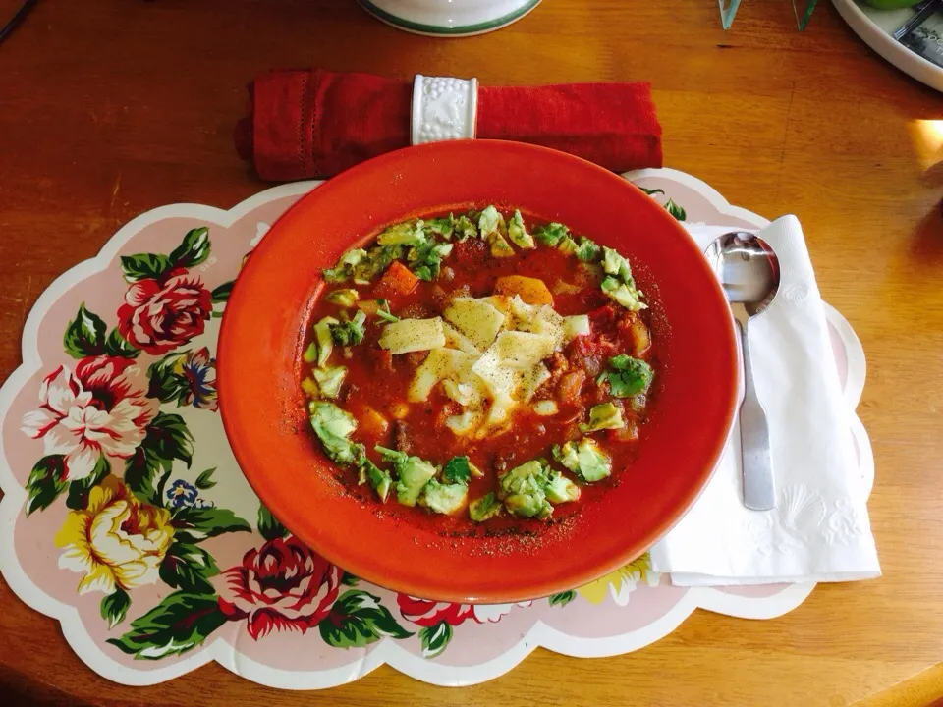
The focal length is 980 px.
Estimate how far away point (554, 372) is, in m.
0.480
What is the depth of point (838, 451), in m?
0.482
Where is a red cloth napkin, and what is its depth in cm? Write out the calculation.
Pixel: (382, 122)
Opposite edges: (238, 125), (656, 122)
Size in pixels = sqrt((656 - 238)^2 + (125 - 122)^2) = 418 px
Physical size: about 23.3 cm
Depth = focal length * physical size / size in pixels = 980 * 23.3 / 418 = 54.6 cm
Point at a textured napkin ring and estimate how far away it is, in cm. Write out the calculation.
Pixel: (443, 108)
Opposite edges: (410, 135), (477, 81)
Size in pixels = sqrt((477 - 410)^2 + (135 - 81)^2) = 86 px
Physical size: about 4.8 cm
Depth = focal length * physical size / size in pixels = 980 * 4.8 / 86 = 54.7 cm
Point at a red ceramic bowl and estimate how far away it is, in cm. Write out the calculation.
Pixel: (417, 545)
Opposite edges: (217, 364), (736, 380)
Size in pixels = sqrt((736 - 217)^2 + (380 - 364)^2) = 519 px
Physical size: about 25.0 cm
Depth = focal length * physical size / size in pixels = 980 * 25.0 / 519 = 47.2 cm
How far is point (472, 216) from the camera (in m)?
0.516
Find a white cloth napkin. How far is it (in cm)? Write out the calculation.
Pixel: (799, 455)
Opposite edges: (769, 581), (796, 219)
Size in pixels = sqrt((796 - 769)^2 + (581 - 219)^2) = 363 px
Physical size: about 17.8 cm
Depth = focal length * physical size / size in pixels = 980 * 17.8 / 363 = 48.1 cm
